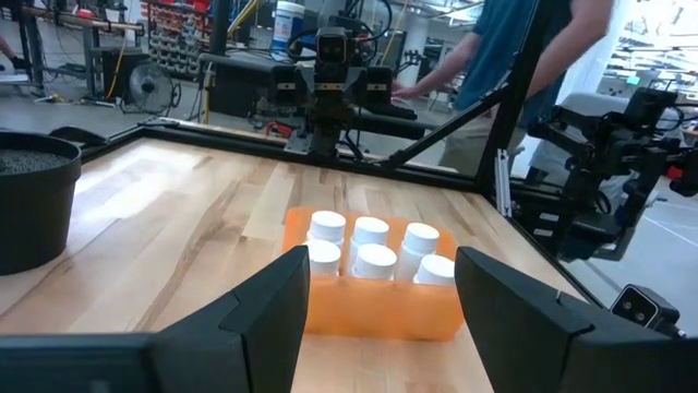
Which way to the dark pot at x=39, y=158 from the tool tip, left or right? Left
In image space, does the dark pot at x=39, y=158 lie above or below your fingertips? Above
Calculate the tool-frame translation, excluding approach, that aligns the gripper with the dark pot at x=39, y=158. Left: 31.1 centimetres and down: 2.1 centimetres
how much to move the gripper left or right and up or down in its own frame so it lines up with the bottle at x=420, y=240 Right: 6.2 centimetres and down: 11.5 centimetres
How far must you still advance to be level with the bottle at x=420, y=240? 24.6 centimetres
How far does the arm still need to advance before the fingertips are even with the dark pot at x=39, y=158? 23.1 centimetres
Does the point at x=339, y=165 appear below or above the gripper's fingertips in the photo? Above
